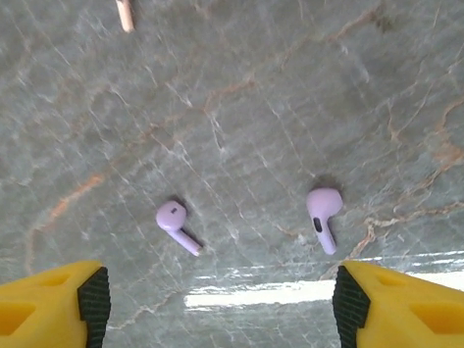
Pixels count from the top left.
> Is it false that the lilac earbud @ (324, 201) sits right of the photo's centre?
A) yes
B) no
B
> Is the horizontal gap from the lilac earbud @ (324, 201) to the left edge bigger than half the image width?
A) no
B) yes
B
